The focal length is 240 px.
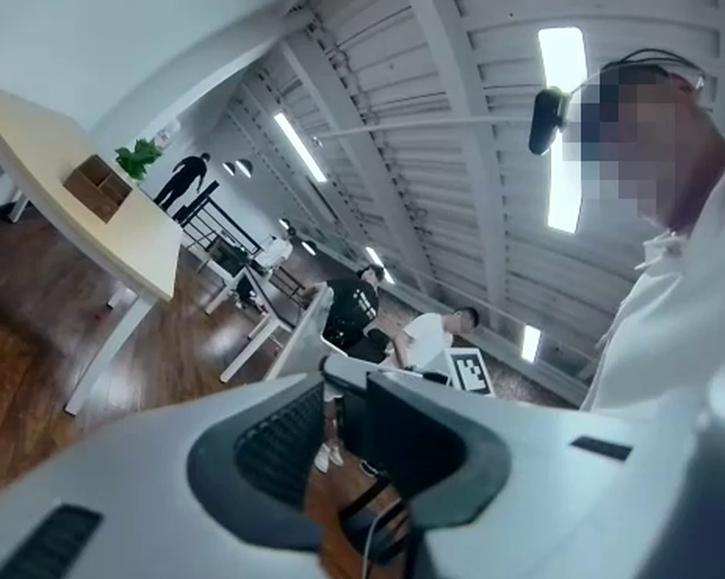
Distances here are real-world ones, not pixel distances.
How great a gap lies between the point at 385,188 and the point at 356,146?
2.451ft

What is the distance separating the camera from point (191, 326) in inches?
73.57

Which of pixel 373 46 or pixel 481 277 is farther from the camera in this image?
pixel 481 277

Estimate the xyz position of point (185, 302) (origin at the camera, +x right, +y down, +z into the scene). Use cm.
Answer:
(-180.5, 18.1, 208.0)

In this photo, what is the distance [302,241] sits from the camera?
16.341ft

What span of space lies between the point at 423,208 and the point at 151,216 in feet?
10.161

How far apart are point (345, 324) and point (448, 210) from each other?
209.0 centimetres

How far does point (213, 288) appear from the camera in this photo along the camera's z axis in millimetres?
3100

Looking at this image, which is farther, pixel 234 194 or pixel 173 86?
pixel 234 194

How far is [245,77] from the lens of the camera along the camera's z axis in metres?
2.602

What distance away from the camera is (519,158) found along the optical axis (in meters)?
1.575

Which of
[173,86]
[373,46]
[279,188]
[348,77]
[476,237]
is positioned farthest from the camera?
[279,188]

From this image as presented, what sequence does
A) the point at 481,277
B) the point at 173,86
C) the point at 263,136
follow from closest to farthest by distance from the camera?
the point at 173,86, the point at 481,277, the point at 263,136

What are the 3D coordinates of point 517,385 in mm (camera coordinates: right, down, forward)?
(2638, 1699, 3607)

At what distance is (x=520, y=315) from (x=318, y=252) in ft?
13.459

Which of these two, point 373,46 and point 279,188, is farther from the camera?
point 279,188

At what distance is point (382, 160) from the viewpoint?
279.1cm

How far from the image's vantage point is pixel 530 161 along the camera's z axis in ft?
5.021

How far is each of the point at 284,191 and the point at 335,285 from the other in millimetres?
3953

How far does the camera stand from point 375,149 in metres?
2.643

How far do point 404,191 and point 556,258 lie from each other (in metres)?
2.070

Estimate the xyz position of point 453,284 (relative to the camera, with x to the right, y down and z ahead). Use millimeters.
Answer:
(1758, -84, 4452)

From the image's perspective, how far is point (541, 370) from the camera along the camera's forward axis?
342.9 centimetres
